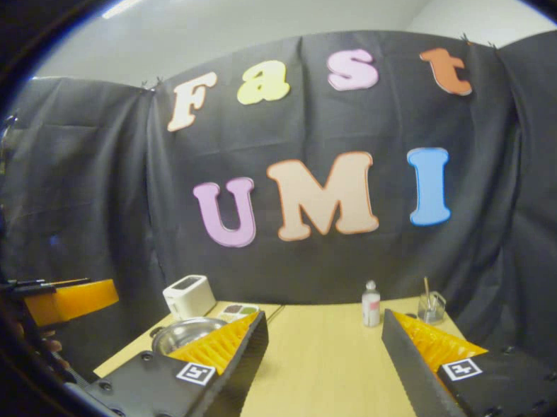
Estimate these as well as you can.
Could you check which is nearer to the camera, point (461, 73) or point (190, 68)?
Point (461, 73).

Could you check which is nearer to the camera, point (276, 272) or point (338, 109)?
Point (338, 109).

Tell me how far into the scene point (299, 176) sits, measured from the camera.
82 cm.

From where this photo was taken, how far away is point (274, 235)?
88 cm.

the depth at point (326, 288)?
85 cm.

